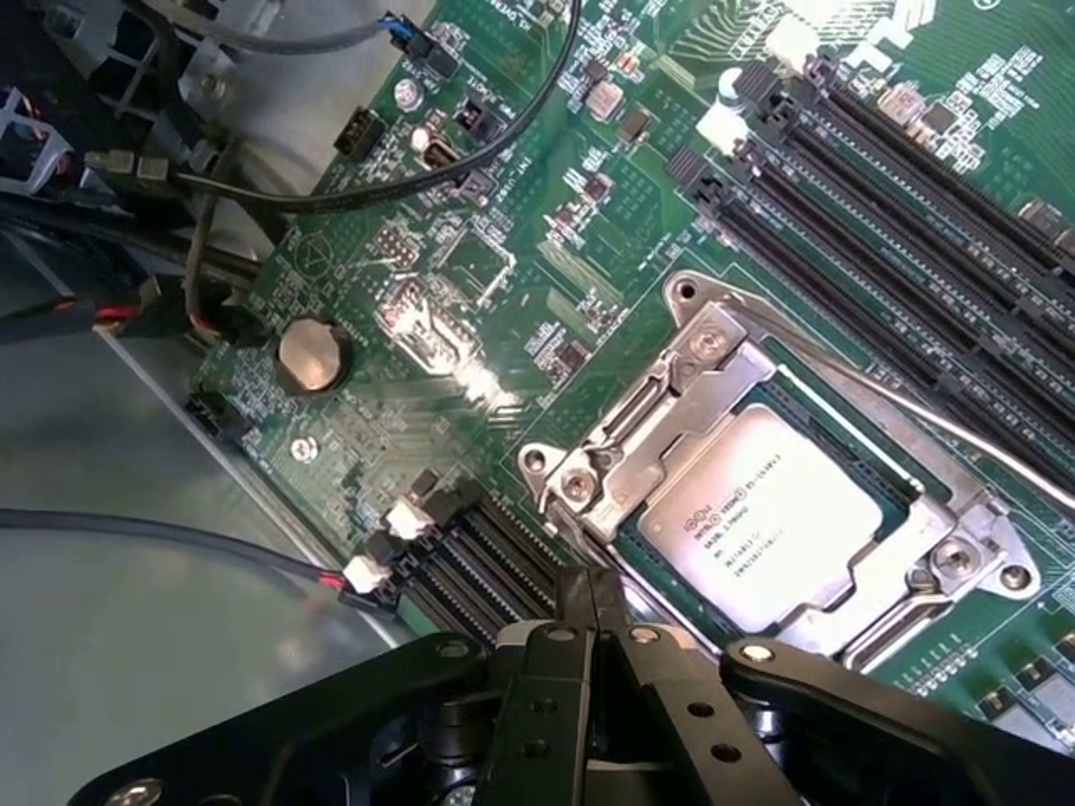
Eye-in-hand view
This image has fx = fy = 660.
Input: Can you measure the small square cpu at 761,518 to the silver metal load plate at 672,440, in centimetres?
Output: That's roughly 2.6 centimetres.
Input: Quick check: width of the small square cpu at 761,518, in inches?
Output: Roughly 1.6 inches.
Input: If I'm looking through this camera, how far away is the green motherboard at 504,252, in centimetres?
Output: It's roughly 16.7 centimetres from the lens.
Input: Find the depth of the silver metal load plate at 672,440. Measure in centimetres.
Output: The camera is 15.1 centimetres from the silver metal load plate at 672,440.
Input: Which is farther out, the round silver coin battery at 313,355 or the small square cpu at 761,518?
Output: Farther: the round silver coin battery
